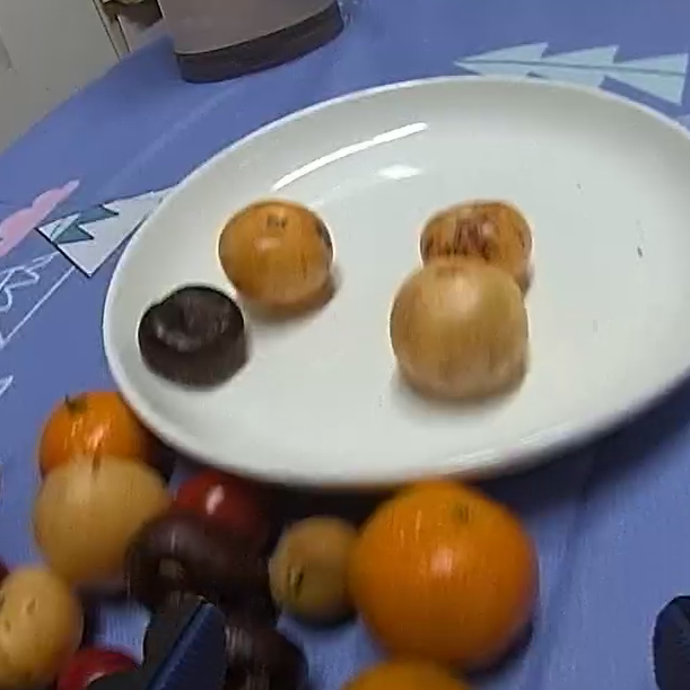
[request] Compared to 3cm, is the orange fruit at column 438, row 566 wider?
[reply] Yes
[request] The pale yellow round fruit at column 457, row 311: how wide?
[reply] About 4.3cm, judging by the image.
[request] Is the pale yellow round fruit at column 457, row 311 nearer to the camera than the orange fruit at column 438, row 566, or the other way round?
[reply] The orange fruit is closest.
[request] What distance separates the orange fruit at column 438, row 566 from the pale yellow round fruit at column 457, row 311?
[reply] Straight line: 8.4cm.
